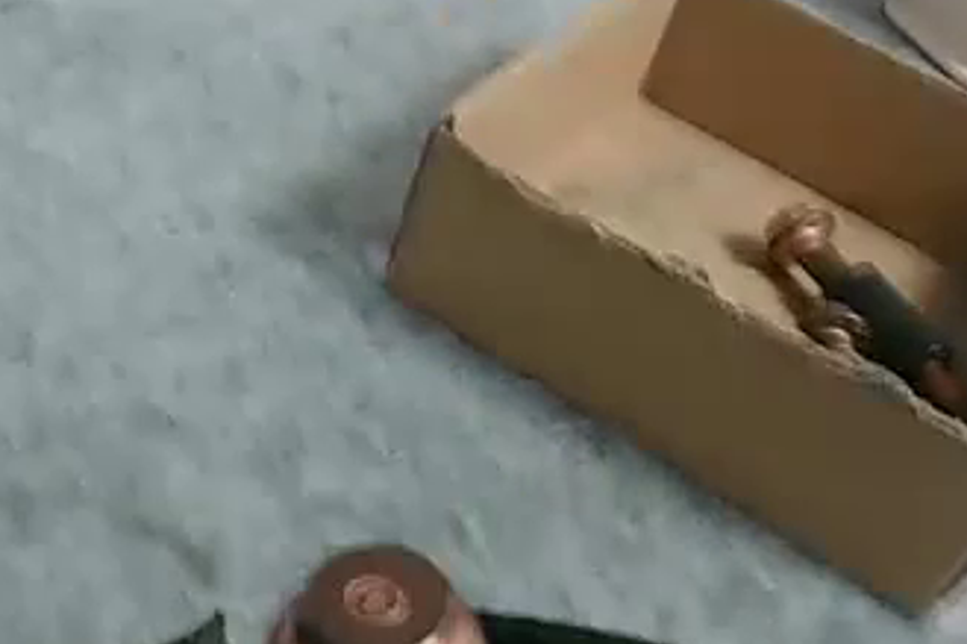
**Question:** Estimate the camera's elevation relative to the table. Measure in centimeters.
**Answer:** It's 20.8 centimeters up.

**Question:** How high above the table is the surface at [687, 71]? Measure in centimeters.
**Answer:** Its height is 1.8 centimeters.

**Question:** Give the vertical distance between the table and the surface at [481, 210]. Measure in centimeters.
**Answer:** It's 4.1 centimeters up.

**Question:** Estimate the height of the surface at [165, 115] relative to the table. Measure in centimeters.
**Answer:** Its height is 0.0 centimeters.

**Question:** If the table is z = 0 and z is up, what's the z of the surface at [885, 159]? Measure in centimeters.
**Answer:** It's 2.2 centimeters up.

